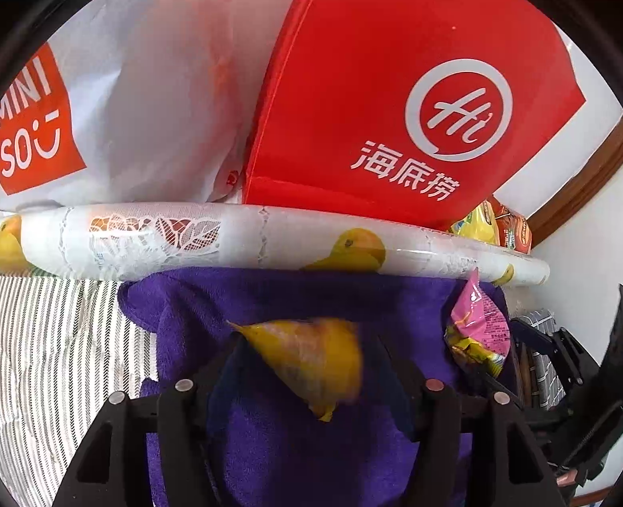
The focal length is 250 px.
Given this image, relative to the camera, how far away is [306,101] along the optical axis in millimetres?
115

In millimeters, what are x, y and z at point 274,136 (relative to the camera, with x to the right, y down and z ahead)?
(-22, -70, 135)

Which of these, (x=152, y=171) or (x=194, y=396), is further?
(x=152, y=171)

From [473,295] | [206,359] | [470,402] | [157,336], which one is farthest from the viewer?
[473,295]

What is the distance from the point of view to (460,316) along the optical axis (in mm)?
184

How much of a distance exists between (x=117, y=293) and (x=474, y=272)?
11.38 inches

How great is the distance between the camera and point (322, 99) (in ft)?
0.375

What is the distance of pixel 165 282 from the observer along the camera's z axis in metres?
0.113

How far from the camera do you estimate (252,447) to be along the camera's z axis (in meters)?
0.111

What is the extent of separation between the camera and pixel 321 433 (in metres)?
0.131

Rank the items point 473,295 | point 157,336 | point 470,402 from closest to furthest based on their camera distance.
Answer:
point 470,402
point 157,336
point 473,295

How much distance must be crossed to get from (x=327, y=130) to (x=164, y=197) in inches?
4.25

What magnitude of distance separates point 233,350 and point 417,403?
0.074 m

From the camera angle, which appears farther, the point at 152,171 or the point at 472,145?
the point at 472,145

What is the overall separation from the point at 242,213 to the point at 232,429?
127 millimetres

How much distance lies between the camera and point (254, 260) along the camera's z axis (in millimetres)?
133

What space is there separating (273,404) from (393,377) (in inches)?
3.51

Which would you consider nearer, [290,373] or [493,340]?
[290,373]

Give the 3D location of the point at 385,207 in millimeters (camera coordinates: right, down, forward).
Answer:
(63, -39, 199)

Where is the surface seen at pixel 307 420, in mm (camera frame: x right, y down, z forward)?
(-2, 107, 133)

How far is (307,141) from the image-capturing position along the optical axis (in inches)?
5.54

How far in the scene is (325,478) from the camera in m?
0.112

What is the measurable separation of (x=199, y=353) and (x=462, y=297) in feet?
0.689
